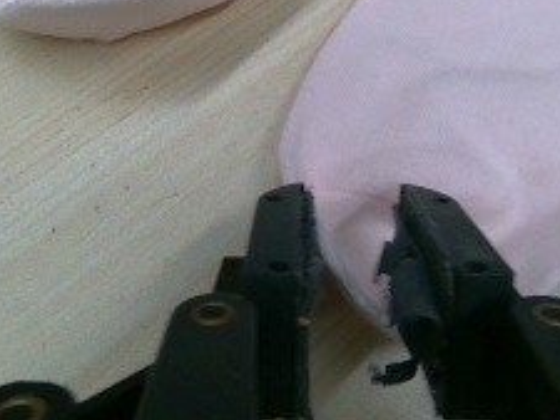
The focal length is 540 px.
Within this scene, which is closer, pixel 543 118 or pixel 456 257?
pixel 456 257

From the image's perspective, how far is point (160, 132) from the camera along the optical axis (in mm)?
124

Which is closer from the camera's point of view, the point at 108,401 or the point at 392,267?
the point at 108,401

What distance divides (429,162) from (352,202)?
0.060 feet

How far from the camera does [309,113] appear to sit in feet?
0.378

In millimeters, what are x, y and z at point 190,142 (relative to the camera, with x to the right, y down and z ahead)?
(-20, -15, 124)

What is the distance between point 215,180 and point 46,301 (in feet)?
0.140

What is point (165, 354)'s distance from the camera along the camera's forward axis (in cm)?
6.3

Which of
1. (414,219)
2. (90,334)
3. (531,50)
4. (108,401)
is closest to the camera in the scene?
(108,401)

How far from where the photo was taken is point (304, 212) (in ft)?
0.305

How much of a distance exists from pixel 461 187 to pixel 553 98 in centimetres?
4.5

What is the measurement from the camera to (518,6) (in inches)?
5.45

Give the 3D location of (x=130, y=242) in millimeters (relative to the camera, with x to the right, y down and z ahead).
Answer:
(-31, 7, 116)

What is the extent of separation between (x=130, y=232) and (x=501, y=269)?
0.076 meters

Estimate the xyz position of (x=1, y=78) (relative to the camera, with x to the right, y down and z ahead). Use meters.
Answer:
(-0.063, -0.030, 0.126)

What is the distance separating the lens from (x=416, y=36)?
0.404 ft

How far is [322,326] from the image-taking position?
109 millimetres

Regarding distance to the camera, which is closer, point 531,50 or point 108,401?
point 108,401

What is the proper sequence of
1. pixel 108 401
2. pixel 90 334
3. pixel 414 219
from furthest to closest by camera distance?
pixel 90 334, pixel 414 219, pixel 108 401

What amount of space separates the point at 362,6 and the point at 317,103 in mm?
39

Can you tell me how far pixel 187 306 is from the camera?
7.1 cm

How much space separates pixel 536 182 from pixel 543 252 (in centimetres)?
1.4

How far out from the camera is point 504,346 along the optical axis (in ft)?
0.234
